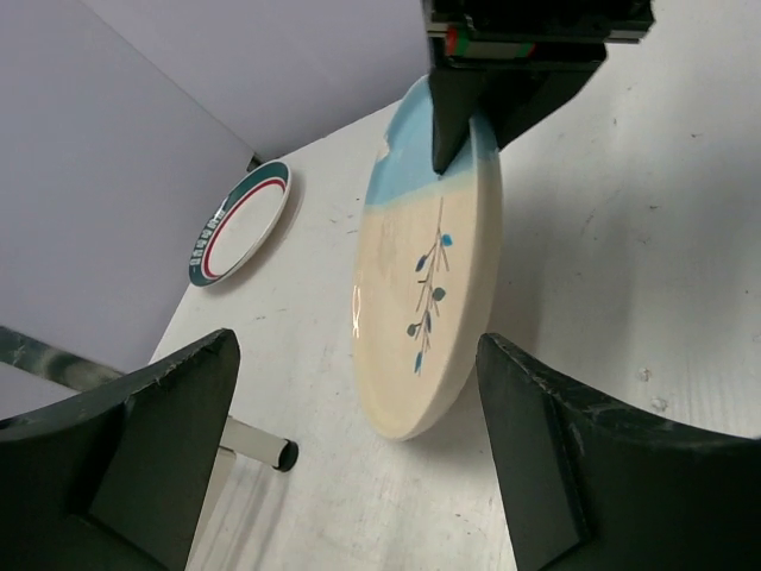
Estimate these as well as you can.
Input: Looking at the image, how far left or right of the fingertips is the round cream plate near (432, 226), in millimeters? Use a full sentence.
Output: The left/right gap between the gripper fingers and the round cream plate near (432, 226) measures 36 millimeters right.
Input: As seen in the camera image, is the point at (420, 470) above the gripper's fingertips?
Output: No.
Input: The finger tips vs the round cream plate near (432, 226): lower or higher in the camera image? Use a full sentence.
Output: In the camera image, the finger tips appear lower than the round cream plate near (432, 226).
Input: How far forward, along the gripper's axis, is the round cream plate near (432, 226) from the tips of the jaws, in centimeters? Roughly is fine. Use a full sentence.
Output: To be level with the round cream plate near (432, 226), the gripper must still advance 10 centimeters.
